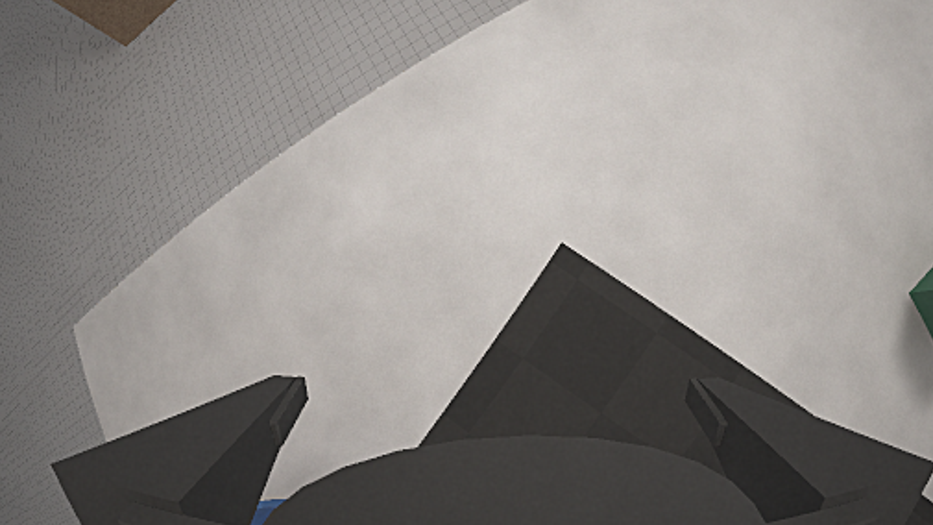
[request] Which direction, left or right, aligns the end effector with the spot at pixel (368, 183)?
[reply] Left
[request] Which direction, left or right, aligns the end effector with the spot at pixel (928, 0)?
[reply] Right
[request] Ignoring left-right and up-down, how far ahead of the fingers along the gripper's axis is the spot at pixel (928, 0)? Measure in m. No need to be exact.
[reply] 0.11m
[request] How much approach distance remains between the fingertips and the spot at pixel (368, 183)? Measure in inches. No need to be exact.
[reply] 5in
